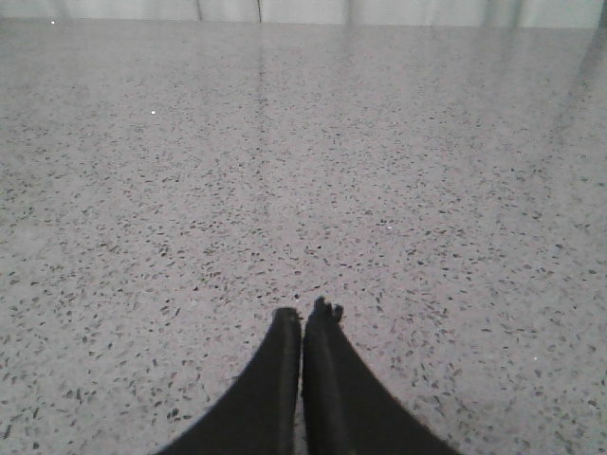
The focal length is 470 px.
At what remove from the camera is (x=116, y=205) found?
0.239m

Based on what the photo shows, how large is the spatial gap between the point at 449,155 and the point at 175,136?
17.4cm

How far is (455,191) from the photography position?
254 mm

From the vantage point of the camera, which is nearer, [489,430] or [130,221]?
[489,430]

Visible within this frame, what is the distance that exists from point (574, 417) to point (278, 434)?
124mm

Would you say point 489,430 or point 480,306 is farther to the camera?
point 480,306

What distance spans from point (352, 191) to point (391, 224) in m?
0.034

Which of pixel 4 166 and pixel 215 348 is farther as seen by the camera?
pixel 4 166

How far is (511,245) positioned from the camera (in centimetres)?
21.6

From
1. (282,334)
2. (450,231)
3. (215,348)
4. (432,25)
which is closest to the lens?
(282,334)

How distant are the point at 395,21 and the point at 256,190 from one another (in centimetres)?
38.5

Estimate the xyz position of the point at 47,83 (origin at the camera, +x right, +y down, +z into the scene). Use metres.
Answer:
(-0.207, -0.101, 0.381)

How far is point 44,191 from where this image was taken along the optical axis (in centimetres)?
24.9

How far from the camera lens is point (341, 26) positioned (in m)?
0.540

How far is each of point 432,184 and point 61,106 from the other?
0.269 metres

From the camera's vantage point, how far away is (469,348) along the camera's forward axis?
0.549 feet

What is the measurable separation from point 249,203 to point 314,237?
4.4 cm

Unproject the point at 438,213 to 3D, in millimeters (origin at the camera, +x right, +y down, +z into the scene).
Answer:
(68, 3, 236)

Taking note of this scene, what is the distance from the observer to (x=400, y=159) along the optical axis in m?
0.282

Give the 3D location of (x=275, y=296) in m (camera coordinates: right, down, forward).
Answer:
(-0.011, 0.035, 0.187)

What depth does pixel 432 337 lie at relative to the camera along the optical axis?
6.74 inches

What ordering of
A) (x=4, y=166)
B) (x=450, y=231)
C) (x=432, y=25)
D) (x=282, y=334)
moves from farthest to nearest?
(x=432, y=25)
(x=4, y=166)
(x=450, y=231)
(x=282, y=334)

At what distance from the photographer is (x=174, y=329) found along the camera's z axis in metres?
0.173
